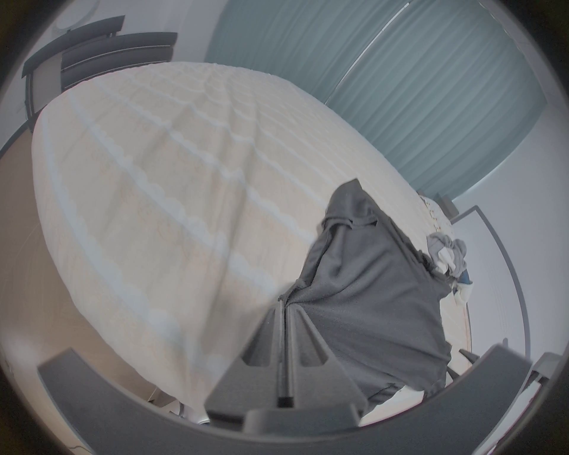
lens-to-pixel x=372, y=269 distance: 189 mm.
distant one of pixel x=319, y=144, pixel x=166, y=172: Pixel x=319, y=144.
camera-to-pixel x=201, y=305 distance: 98 mm.
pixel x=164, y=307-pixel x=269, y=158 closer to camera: Pixel x=164, y=307.
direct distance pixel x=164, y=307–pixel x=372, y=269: 232 mm.
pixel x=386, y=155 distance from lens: 1269 mm.
